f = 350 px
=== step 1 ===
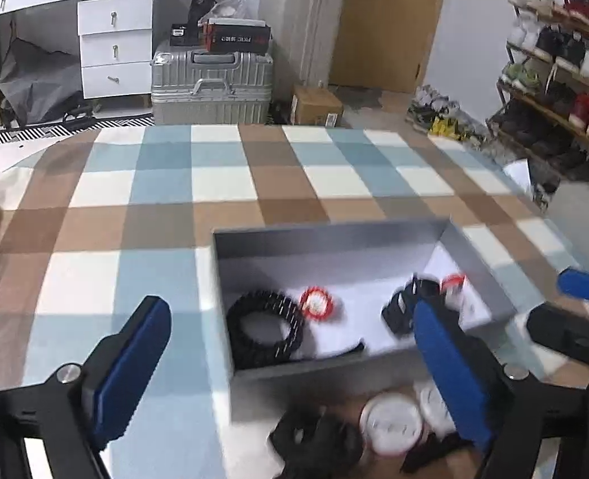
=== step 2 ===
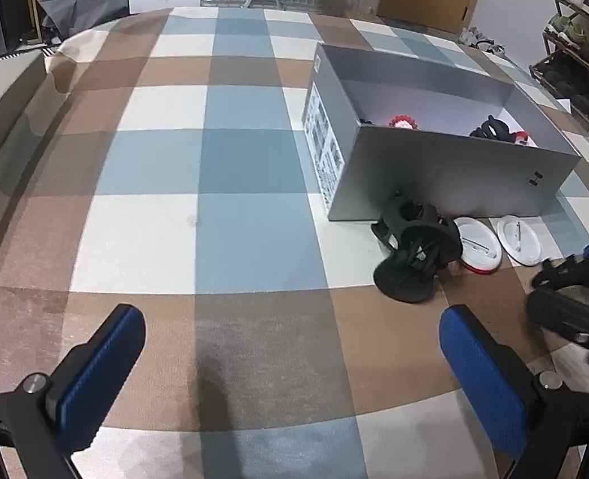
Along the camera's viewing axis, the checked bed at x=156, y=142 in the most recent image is 21.1 cm out.
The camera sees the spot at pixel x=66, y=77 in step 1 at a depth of 124.3 cm.
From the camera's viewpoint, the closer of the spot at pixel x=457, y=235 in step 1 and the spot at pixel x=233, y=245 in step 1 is the spot at pixel x=233, y=245 in step 1.
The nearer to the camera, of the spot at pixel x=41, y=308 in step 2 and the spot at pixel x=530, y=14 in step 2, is the spot at pixel x=41, y=308 in step 2.
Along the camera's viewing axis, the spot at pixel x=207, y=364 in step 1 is 20.4 cm out.
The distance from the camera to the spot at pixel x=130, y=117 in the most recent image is 22.4 cm.
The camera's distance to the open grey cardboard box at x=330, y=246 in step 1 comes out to 23.6 cm.
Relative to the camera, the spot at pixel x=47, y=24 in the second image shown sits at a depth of 110.7 cm.
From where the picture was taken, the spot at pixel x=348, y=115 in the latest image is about 15.3 cm away.
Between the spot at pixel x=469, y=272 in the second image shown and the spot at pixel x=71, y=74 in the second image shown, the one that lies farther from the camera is the spot at pixel x=71, y=74 in the second image shown.
